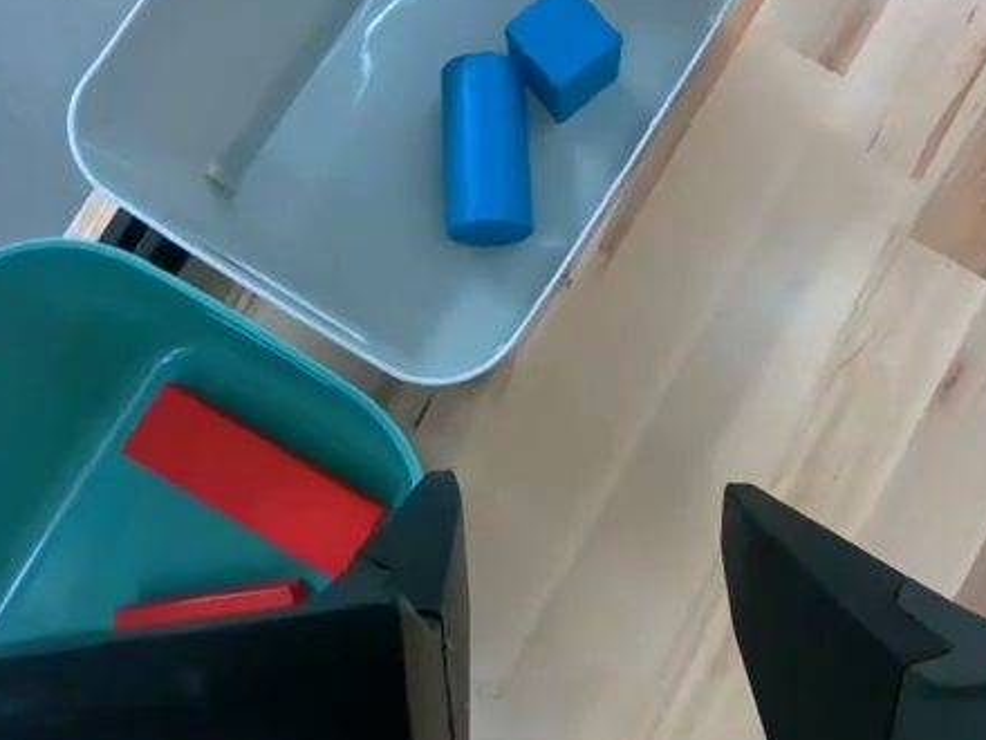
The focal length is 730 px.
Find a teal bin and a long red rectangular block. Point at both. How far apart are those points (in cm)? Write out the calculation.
Teal bin: pixel (32, 534), depth ≈ 25.7 cm
Long red rectangular block: pixel (211, 456), depth ≈ 25.3 cm
Offset in the image plane ≈ 7.3 cm
Depth offset = 25.7 - 25.3 = 0.4 cm
Total distance = sqrt(offset in the image plane^2 + depth offset^2) = sqrt(7.3^2 + 0.4^2) = 7.3 cm
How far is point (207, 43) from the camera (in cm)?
22.5
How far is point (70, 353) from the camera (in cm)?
23.8
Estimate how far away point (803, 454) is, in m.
0.274
